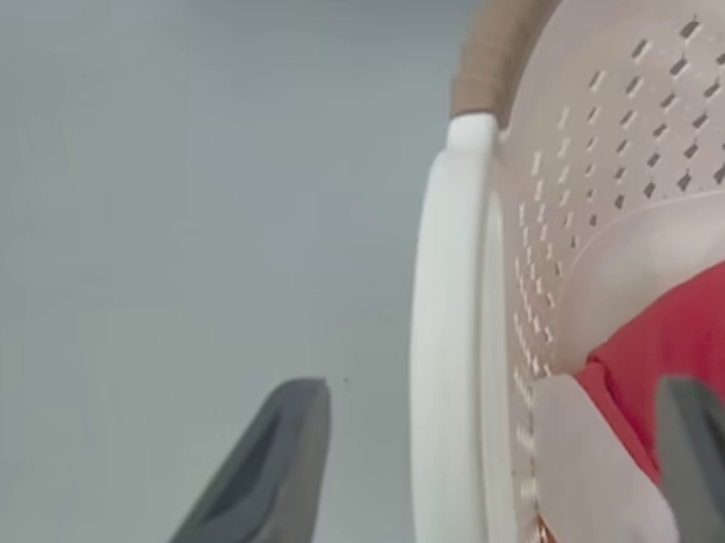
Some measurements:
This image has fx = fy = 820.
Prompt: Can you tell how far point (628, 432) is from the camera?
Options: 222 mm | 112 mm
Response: 222 mm

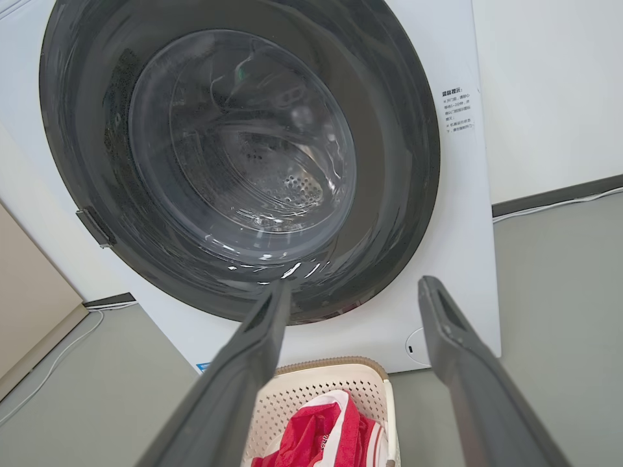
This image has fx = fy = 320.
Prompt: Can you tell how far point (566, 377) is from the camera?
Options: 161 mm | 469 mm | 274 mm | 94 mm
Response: 469 mm

